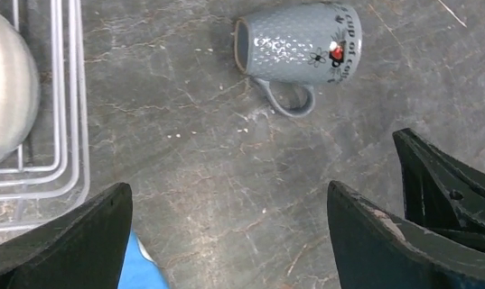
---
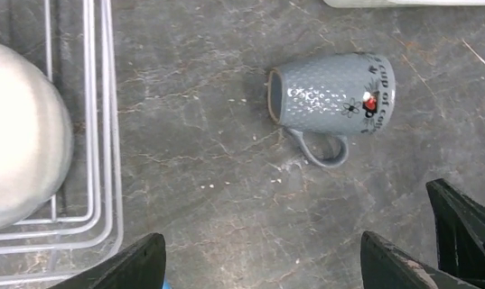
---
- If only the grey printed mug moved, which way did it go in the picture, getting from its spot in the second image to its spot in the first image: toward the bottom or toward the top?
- toward the top
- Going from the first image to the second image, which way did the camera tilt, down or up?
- up
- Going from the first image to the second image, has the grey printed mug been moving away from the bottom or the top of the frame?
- the top
